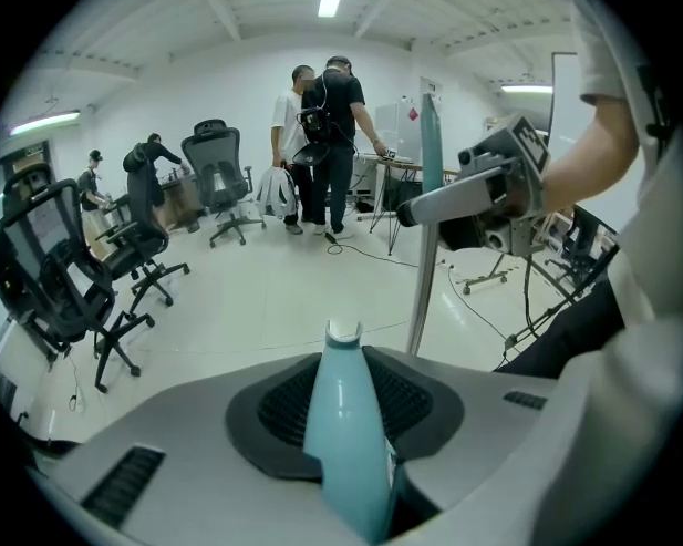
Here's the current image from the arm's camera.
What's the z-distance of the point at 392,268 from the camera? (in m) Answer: 1.28 m
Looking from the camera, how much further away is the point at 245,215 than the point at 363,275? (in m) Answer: 0.72 m
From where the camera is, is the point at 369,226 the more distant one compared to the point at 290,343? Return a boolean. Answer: true
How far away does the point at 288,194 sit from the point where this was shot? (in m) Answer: 1.26 m
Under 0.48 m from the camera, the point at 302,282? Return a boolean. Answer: false
